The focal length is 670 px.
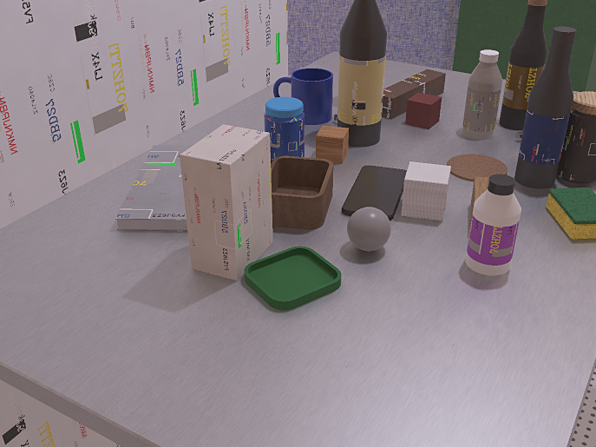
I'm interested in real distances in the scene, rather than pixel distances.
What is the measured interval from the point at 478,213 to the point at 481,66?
42.5 cm

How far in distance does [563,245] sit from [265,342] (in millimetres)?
430

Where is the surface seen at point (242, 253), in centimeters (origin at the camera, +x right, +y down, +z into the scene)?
(-6.7, 3.6, 81.1)

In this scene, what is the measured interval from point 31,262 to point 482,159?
705 millimetres

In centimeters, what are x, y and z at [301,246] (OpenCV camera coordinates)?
(0.4, 3.0, 85.8)

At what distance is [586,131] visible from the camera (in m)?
0.985

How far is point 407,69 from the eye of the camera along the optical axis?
1.510 meters

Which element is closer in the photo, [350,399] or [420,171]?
[350,399]

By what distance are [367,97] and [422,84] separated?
0.243 meters

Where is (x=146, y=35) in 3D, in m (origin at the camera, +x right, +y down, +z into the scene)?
(-0.286, -0.354, 1.268)

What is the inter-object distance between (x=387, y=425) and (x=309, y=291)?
20.5cm

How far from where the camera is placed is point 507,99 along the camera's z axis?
119.7 centimetres

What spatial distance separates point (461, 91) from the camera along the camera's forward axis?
1.387 metres

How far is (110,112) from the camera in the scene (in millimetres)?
1240

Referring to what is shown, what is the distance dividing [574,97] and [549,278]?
1.064 feet

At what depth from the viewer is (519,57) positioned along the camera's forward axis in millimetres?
1152

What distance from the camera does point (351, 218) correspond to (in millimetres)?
855

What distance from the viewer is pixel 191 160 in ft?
2.476

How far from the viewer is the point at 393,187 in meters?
1.005
